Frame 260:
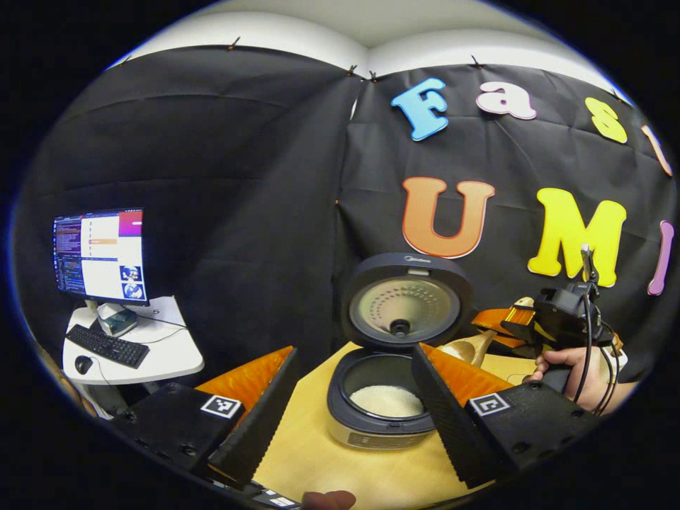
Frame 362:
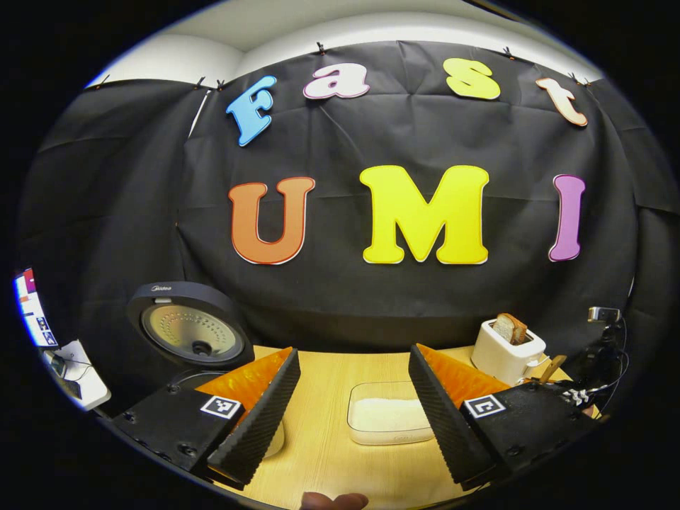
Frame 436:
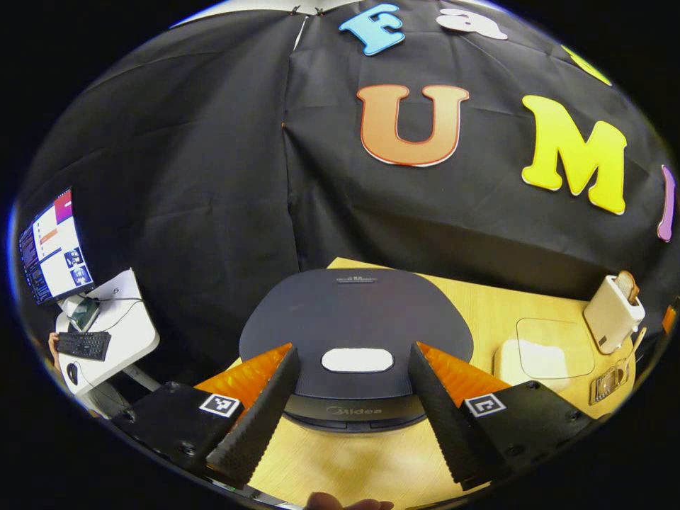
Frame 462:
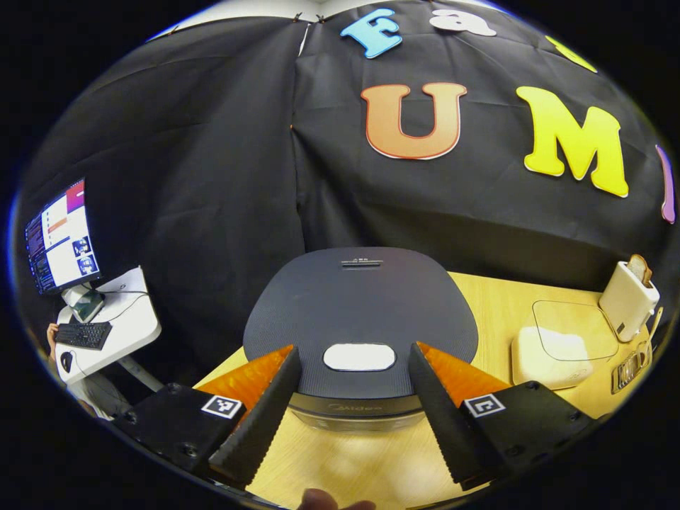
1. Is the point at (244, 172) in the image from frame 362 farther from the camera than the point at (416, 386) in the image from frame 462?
yes
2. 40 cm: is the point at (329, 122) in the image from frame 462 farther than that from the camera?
yes
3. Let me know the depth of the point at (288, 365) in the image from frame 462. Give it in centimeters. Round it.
12 cm
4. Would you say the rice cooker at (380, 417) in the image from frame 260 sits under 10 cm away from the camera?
no
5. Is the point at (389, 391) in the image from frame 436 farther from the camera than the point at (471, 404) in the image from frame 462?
yes
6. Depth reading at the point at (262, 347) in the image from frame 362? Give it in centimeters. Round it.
70 cm
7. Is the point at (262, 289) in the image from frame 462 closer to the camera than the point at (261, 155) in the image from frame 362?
no
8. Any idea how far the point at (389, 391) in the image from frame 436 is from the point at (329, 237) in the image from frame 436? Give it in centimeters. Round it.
69 cm
